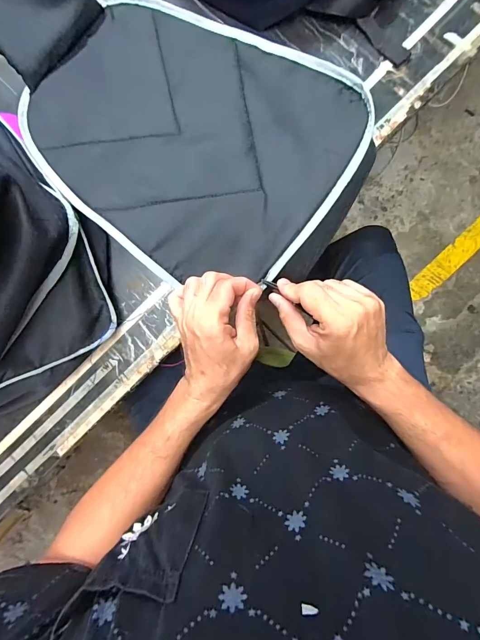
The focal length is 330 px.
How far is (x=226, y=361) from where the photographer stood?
1.134ft

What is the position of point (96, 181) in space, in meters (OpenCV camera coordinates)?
(-0.186, -0.179, 0.399)

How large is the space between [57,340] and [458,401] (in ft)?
4.15

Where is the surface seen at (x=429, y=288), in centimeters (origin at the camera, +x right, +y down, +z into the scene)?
(67.4, -12.1, 119.5)

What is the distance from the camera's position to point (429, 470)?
0.36 meters

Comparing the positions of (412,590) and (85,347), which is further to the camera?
(85,347)

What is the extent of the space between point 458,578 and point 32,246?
1.439 ft

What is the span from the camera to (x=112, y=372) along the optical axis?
47.7 centimetres

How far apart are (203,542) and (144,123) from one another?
466 millimetres

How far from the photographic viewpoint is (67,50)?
1.346 feet

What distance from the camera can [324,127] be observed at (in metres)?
0.36

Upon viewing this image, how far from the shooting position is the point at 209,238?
39.6 cm

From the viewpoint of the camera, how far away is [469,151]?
3.842 ft

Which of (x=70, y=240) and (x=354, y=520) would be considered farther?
(x=70, y=240)

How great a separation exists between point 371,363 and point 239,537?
198 millimetres

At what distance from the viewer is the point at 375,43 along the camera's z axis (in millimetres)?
447

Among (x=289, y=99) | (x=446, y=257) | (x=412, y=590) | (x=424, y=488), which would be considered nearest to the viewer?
(x=412, y=590)

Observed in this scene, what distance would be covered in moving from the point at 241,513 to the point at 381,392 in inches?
7.21

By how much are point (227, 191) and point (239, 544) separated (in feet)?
1.15

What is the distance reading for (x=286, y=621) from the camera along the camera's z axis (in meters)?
0.20

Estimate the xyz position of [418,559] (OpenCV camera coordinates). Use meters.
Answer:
(0.108, 0.145, 0.220)

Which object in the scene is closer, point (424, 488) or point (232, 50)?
point (424, 488)

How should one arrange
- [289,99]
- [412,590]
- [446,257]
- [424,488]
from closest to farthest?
[412,590] < [424,488] < [289,99] < [446,257]
